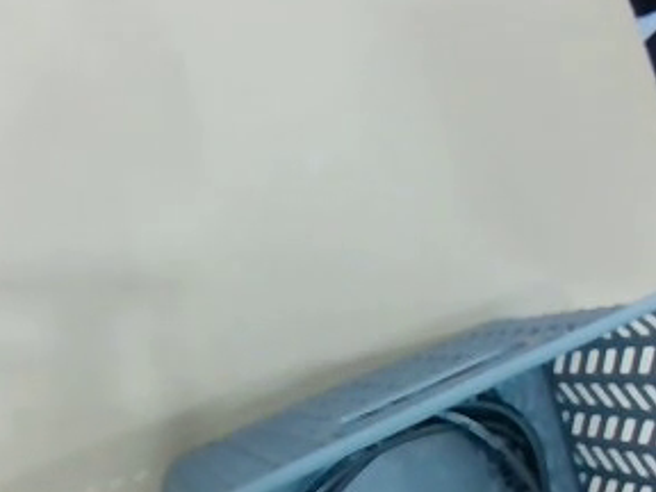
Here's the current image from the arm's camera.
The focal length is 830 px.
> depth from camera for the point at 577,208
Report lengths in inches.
15.9
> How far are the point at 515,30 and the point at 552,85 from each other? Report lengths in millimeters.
33
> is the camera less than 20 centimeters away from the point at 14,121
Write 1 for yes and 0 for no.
0
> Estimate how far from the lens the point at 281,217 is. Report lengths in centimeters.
36.3
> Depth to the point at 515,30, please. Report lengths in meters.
0.405
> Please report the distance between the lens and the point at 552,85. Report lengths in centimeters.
40.7
